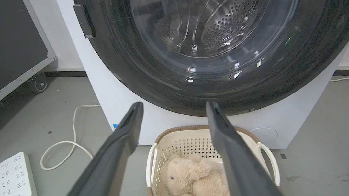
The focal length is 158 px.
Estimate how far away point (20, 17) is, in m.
0.76
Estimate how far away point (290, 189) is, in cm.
47.9
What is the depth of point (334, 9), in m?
0.24
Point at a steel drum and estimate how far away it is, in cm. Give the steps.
Location: (228, 29)
Opposite edges: (157, 21), (259, 21)
Size in the image = 259 - 157 = 102 px
Real size ≈ 22.1 cm
Depth = focal length * real size / size in the image = 158 * 22.1 / 102 = 34.2 cm
